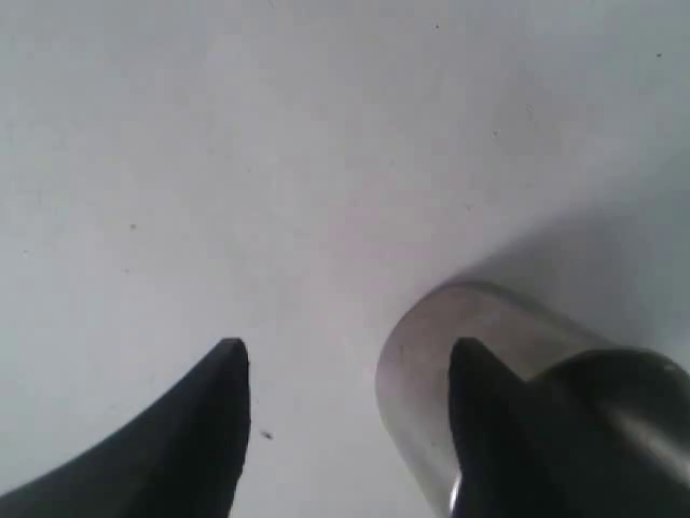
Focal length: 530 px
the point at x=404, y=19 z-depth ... 19.2 cm
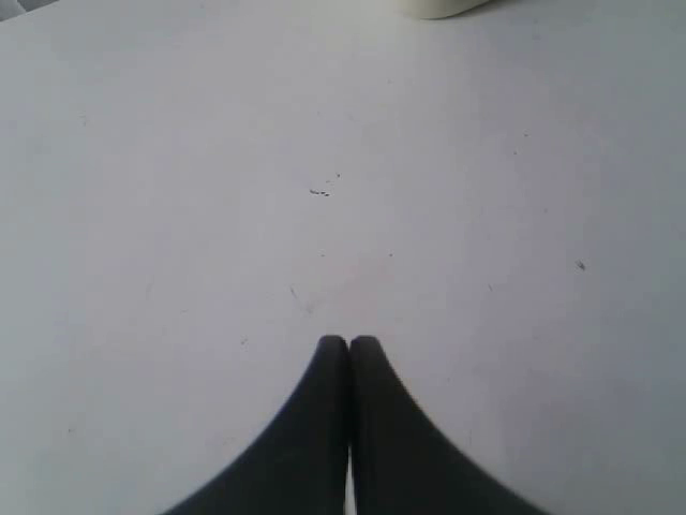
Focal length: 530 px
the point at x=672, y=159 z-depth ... 26.0 cm
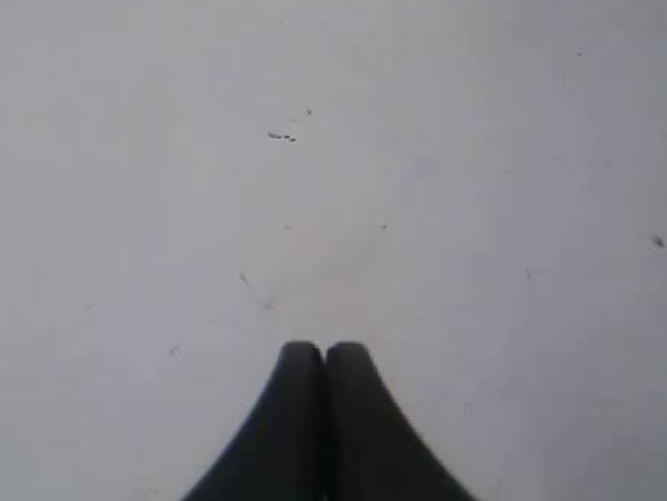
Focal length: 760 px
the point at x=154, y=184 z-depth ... 30.8 cm
